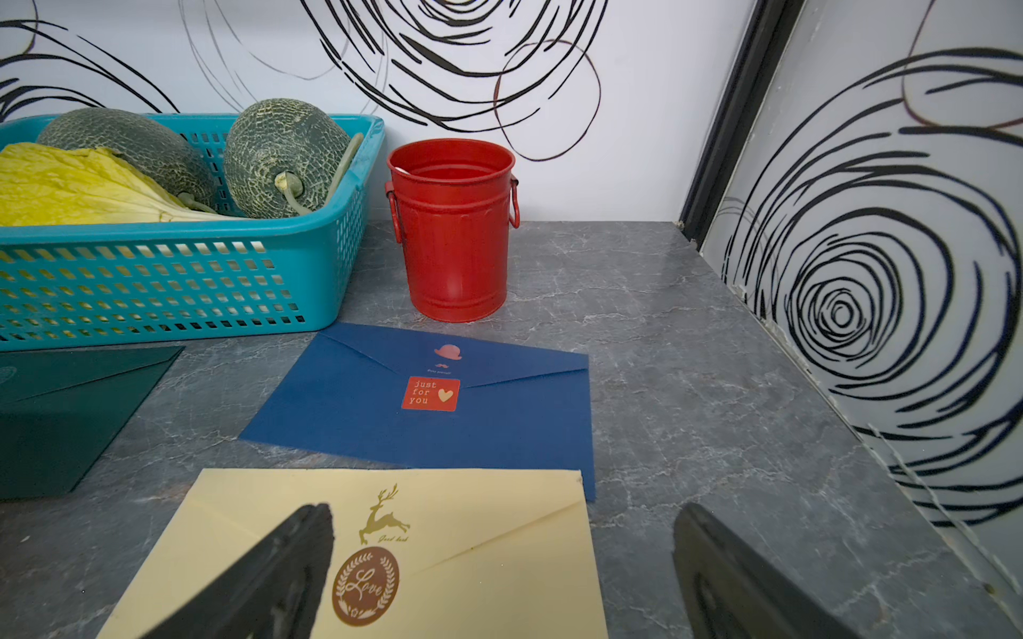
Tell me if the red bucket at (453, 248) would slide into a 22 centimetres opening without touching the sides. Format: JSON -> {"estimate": true}
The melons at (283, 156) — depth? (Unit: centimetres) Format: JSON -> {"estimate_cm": 30.5}
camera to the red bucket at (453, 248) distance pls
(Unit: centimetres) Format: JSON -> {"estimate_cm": 26.9}
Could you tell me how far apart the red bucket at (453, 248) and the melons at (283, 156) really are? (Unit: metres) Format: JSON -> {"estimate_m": 0.173}
